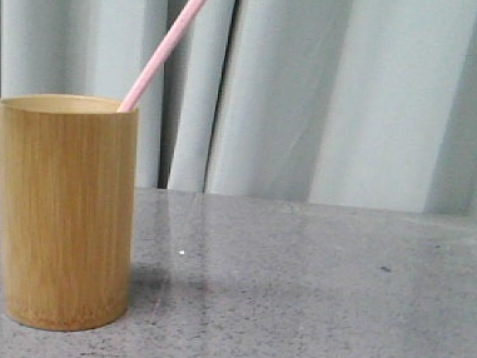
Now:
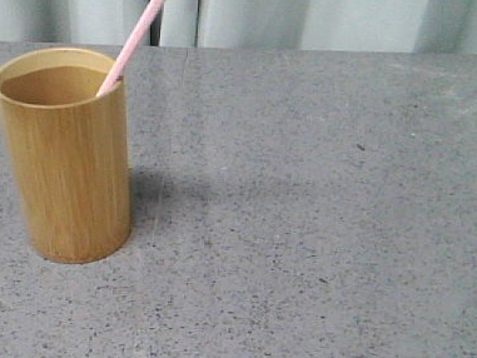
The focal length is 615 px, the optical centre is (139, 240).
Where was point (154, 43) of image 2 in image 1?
[162, 185]
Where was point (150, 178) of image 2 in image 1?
[153, 271]
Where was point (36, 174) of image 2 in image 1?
[28, 199]
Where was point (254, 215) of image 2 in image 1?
[272, 310]
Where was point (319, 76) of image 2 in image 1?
[332, 219]
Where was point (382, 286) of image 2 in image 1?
out of view
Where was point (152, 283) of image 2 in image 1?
[149, 355]
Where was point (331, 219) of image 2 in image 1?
[362, 319]
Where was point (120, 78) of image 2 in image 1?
[134, 108]
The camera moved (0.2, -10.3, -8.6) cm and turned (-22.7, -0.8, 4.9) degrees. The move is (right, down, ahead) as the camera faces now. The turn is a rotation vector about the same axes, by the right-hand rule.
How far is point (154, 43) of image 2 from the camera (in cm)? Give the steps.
Same point in image 1: (162, 185)
Lens distortion: small
With the camera's turn undone = (162, 185) rotated by (22.7, 0.8, -4.9) degrees = (157, -87)
Parallax in y = -87 - 43 = -130 px
Pixels from centre = -87 - 240 = -327 px
Depth = (focal length × move down - pixels from centre × move ahead) / parallax = (615 × (-10.3) - (-327) × (-8.6)) / (-130) = (-6334.5 - 2812.2) / (-130) = -9146.7 / (-130) = 70.4 cm
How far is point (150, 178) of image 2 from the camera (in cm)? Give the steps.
Same point in image 1: (153, 271)
Lens distortion: small
With the camera's turn undone = (153, 271) rotated by (22.7, 0.8, -4.9) degrees = (155, 17)
Parallax in y = 17 - 178 = -161 px
Pixels from centre = 17 - 240 = -223 px
Depth = (focal length × move down - pixels from centre × move ahead) / parallax = (615 × (-10.3) - (-223) × (-8.6)) / (-161) = (-6334.5 - 1917.8) / (-161) = -8252.3 / (-161) = 51.3 cm
